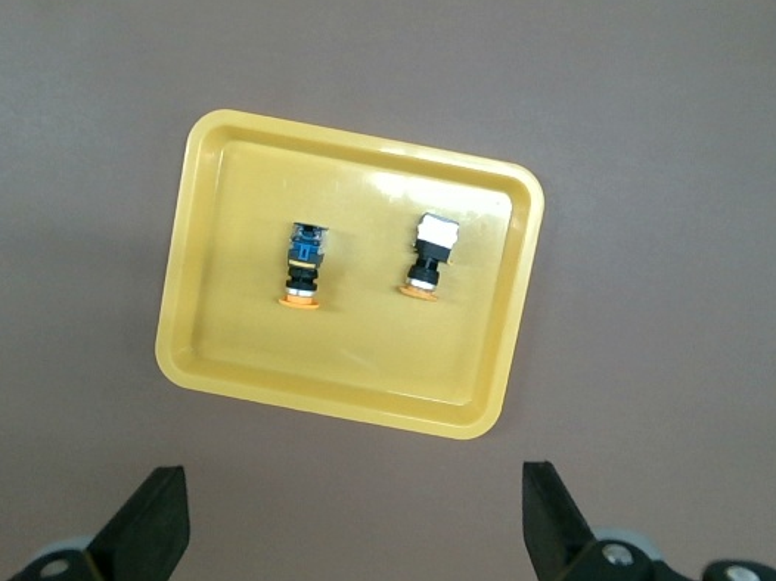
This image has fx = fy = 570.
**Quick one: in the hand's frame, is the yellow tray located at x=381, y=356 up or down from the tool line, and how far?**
74 mm down

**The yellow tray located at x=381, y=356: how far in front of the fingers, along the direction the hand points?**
392 mm

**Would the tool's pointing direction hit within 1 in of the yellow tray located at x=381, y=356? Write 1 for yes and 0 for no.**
0

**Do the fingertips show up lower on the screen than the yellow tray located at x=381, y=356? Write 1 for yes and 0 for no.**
1

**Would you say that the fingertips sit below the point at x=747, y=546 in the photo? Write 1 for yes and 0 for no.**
0

